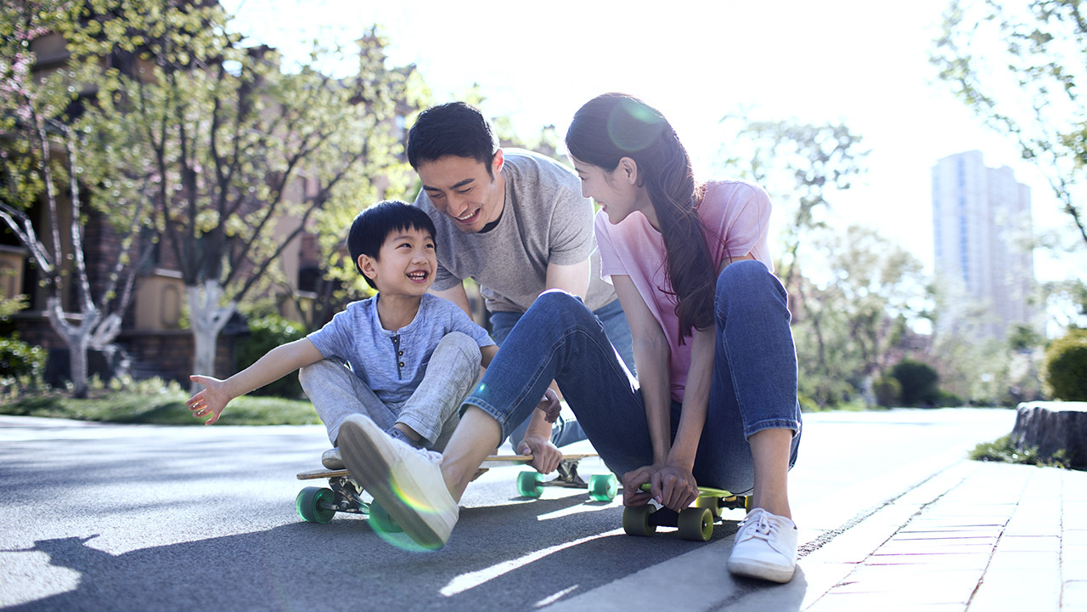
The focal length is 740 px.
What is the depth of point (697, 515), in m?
2.184
